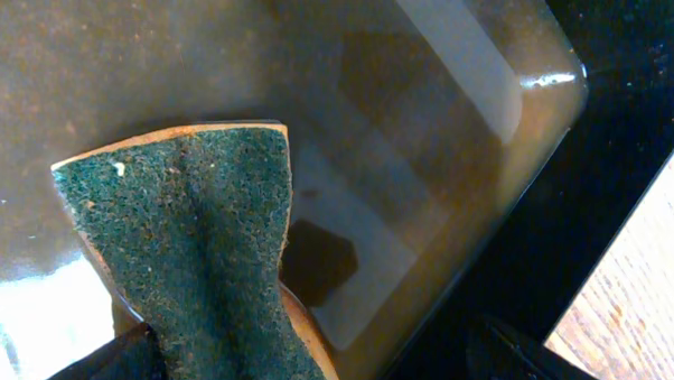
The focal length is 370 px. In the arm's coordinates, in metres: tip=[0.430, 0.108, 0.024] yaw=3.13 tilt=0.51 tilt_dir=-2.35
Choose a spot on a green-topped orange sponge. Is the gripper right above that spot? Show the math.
Green-topped orange sponge: at (200, 258)
Going straight down, the gripper lands at: (291, 294)
Offset right in the picture ≈ -0.029 m
Offset up in the picture ≈ 0.022 m
Picture right, in the arm's axes = (cos(yaw), sin(yaw)) = (cos(3.13), sin(3.13)) = (-1.000, 0.012)
Picture up, in the arm's axes = (-sin(yaw), cos(yaw)) = (-0.012, -1.000)
Move = offset right × picture right + offset up × picture up = -0.029 × (-1.000, 0.012) + 0.022 × (-0.012, -1.000) = (0.029, -0.022) m
Goal = tip + move = (0.430, 0.108) + (0.029, -0.022) = (0.459, 0.086) m
Length of the move = √(0.029² + (-0.022)²) = 0.036 m
Lined up (within 0.02 m)? 0.036 ≥ 0.02, so no
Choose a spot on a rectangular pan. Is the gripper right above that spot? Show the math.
Rectangular pan: at (395, 213)
Going straight down, the gripper lands at: (291, 294)
Offset right in the picture ≈ 0.039 m
Offset up in the picture ≈ 0.026 m
Picture right, in the arm's axes = (cos(yaw), sin(yaw)) = (cos(3.13), sin(3.13)) = (-1.000, 0.012)
Picture up, in the arm's axes = (-sin(yaw), cos(yaw)) = (-0.012, -1.000)
Move = offset right × picture right + offset up × picture up = 0.039 × (-1.000, 0.012) + 0.026 × (-0.012, -1.000) = (-0.039, -0.026) m
Goal = tip + move = (0.430, 0.108) + (-0.039, -0.026) = (0.391, 0.082) m
Length of the move = √((-0.039)² + (-0.026)²) = 0.047 m
Lined up (within 0.02 m)? 0.047 ≥ 0.02, so no
